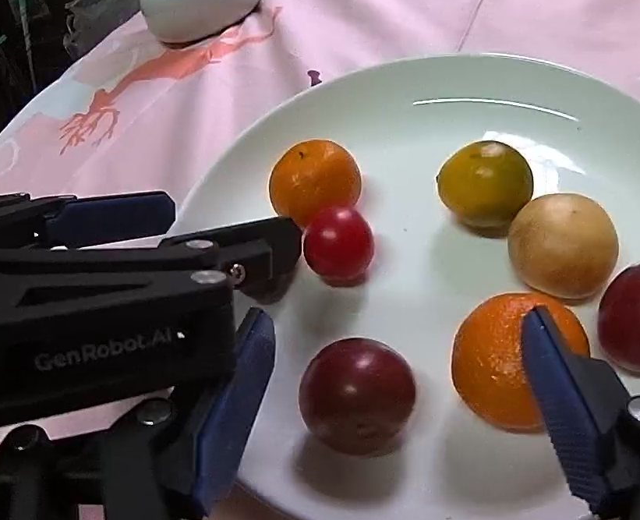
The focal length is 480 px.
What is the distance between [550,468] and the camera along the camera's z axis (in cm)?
13.9

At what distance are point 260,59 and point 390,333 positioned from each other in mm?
287

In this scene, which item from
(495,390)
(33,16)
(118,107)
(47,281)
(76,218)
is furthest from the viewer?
(33,16)

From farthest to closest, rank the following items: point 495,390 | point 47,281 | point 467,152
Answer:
point 467,152, point 495,390, point 47,281

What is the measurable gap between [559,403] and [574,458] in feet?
0.046

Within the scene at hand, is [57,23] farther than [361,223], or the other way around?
[57,23]

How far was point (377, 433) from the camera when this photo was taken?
0.479 ft

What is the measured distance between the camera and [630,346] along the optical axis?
0.447 feet

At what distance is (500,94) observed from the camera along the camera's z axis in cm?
24.5

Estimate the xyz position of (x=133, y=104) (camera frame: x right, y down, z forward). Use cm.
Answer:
(-17.5, -13.4, 40.0)

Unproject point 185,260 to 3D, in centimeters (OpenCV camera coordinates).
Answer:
(-2.8, 0.1, 9.8)

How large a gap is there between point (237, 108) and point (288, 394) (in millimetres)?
232

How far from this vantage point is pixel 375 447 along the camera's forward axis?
0.496ft

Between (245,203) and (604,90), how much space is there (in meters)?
0.202

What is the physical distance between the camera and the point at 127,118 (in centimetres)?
38.5

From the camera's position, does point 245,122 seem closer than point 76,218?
No

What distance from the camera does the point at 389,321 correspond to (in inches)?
7.78

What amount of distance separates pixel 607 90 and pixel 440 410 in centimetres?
18.5

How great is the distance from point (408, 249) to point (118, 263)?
149mm

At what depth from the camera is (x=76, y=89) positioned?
459 millimetres

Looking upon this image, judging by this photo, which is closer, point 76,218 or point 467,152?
point 76,218

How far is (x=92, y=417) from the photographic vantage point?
0.214m

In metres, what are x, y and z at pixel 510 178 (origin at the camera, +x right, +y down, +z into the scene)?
(0.079, -0.033, 0.185)
